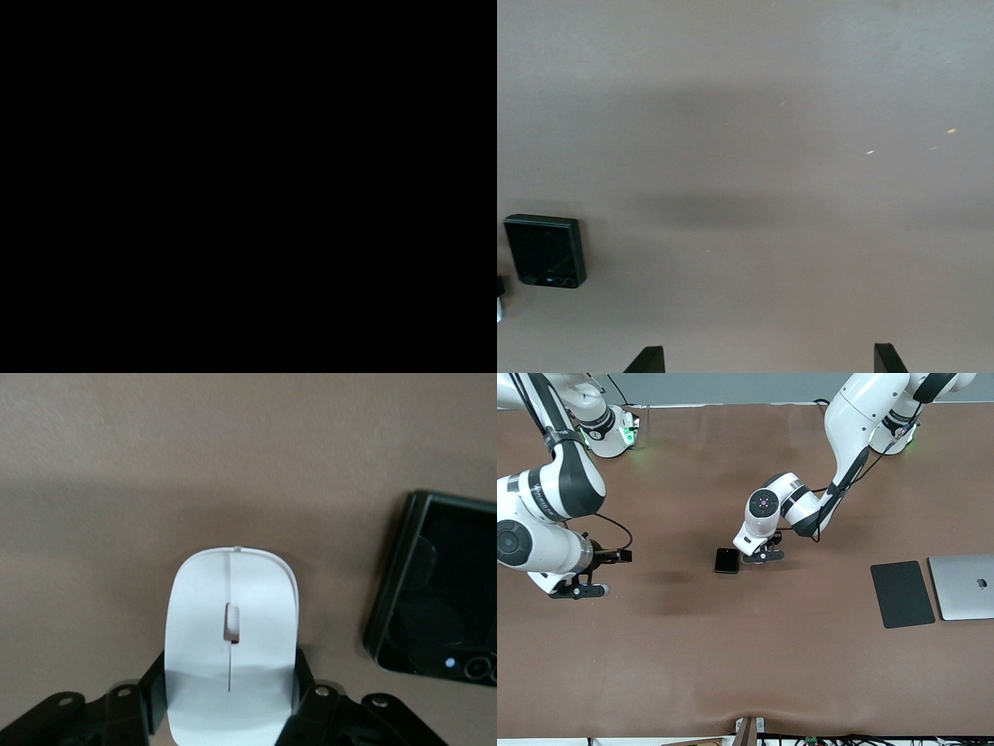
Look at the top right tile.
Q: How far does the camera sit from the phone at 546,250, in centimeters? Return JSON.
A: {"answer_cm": 39.3}
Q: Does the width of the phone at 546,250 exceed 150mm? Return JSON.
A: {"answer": false}
